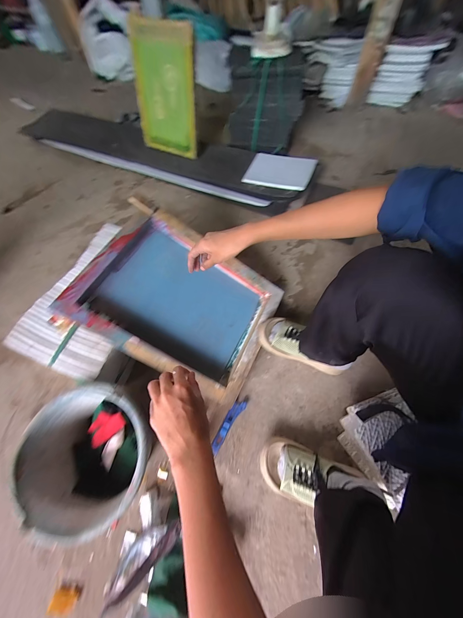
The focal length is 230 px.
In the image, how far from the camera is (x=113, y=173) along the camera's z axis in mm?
1064

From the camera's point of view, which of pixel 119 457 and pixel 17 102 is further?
pixel 17 102

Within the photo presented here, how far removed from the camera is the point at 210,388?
55.3 cm

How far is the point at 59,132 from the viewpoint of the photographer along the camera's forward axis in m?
1.272

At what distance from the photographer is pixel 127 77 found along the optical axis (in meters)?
1.501

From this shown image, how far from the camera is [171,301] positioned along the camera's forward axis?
612 millimetres

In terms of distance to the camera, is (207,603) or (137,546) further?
(137,546)

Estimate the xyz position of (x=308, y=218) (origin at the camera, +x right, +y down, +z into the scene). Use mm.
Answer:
(110, -128, 322)

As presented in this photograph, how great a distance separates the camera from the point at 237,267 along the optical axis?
661mm

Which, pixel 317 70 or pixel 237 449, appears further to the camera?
pixel 317 70

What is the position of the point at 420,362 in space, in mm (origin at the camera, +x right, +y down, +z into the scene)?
(233, 66, 280)

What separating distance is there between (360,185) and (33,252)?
1416mm

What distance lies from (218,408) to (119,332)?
0.300 metres

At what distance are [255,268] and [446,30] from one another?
5.949 ft

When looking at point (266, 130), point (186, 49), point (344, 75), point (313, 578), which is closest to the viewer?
point (313, 578)

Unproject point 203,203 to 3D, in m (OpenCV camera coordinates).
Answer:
(-0.117, -0.433, 0.937)

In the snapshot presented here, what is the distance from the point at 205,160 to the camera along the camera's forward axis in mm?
1026

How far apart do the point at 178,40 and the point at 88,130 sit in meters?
0.792

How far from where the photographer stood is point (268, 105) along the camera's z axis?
3.083ft

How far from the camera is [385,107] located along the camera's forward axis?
4.207 ft

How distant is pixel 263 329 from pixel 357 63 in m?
1.656

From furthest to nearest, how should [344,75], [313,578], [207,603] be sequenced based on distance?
[344,75] > [313,578] > [207,603]

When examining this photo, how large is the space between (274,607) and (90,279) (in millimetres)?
753
